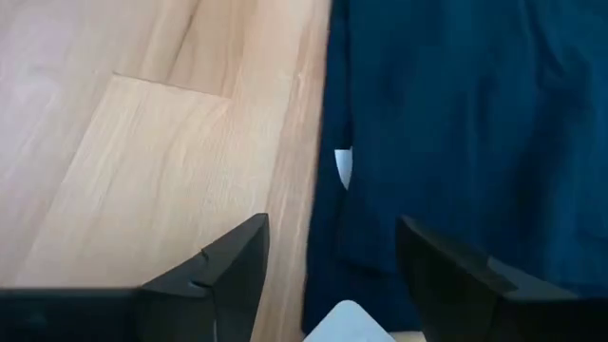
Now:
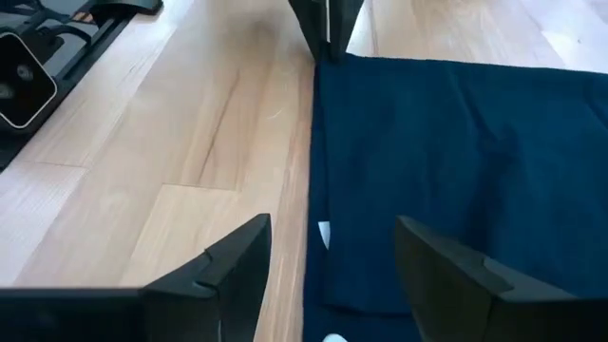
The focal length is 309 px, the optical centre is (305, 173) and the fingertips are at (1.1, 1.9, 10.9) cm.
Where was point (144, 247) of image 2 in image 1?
[85, 167]
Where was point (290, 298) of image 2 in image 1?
[292, 252]
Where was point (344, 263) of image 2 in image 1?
[365, 214]
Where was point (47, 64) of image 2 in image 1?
out of view
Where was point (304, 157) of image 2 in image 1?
[319, 60]
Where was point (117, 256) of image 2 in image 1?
[40, 176]
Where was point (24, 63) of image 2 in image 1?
out of view
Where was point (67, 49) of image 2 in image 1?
out of view
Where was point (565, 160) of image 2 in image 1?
out of view
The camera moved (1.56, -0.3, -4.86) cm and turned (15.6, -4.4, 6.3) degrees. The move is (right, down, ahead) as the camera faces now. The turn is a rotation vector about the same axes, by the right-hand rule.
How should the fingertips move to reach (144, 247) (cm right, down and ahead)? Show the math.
Same point in image 1: (85, 167)
Lens distortion: small
Corrected for the turn = (85, 167) rotated by (-15.6, 4.4, -6.3) degrees = (116, 274)
Shift in x = 116 - 144 = -28 px
Pixels from centre = 116 - 305 = -189 px
Depth = (focal length * move right - pixels from centre * move ahead) / shift = (309 * 1.56 - (-189) * (-4.86)) / (-28) = (482.04 - 918.54) / (-28) = -436.5 / (-28) = 15.6 cm
Right of the camera = (x - centre x) * depth / focal length = (144 - 305) * 15.6 / 309 = -8.1 cm
Down from the camera = (y - centre y) * depth / focal length = (247 - 173) * 15.6 / 309 = 3.7 cm
Offset = (right, down, depth) - fingertips = (-8.1, 3.7, 15.6) - (1.1, 1.9, 10.9) = (-9.2, 1.8, 4.7) cm
Between the fingers? no
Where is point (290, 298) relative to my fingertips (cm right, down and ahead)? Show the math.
Same point in image 1: (292, 252)
Lens distortion: small
Corrected for the turn = (292, 252) rotated by (-15.6, 4.4, -6.3) degrees = (331, 351)
Shift in y = 351 - 298 = 53 px
Pixels from centre = 351 - 173 = 178 px
Depth = (focal length * move down - pixels from centre * move ahead) / shift = (309 * (-0.3) - 178 * (-4.86)) / 53 = (-92.7 - (-865.08)) / 53 = 772.38 / 53 = 14.6 cm
Right of the camera = (x - centre x) * depth / focal length = (290 - 305) * 14.6 / 309 = -0.7 cm
Down from the camera = (y - centre y) * depth / focal length = (298 - 173) * 14.6 / 309 = 5.9 cm
Offset = (right, down, depth) - fingertips = (-0.7, 5.9, 14.6) - (1.1, 1.9, 10.9) = (-1.8, 4.0, 3.7) cm
Between the fingers? no
